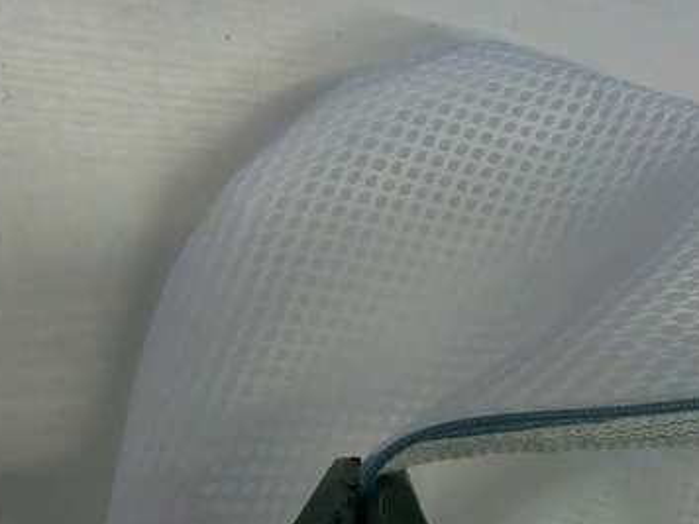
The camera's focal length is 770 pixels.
lens-to-point at (360, 481) distance	12.8 cm.
the point at (238, 209) observed depth	18.8 cm.
camera distance the point at (497, 18) minus the point at (266, 279)	5.1 cm.
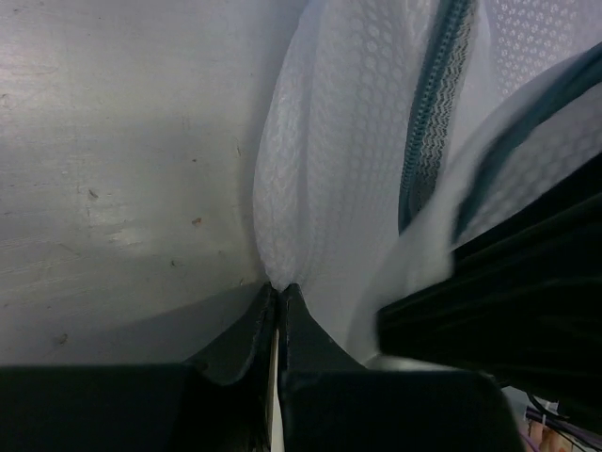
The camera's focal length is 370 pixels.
lens-to-point at (169, 32) distance	10.6 cm.
the point at (32, 72) observed depth	8.5 cm.
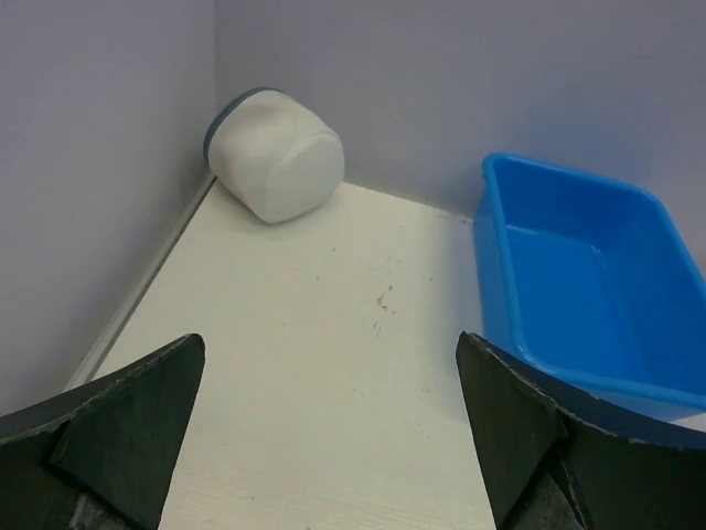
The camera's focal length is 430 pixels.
lens-to-point at (255, 112) distance	59.3 cm.
the point at (206, 191) observed depth	68.0 cm.
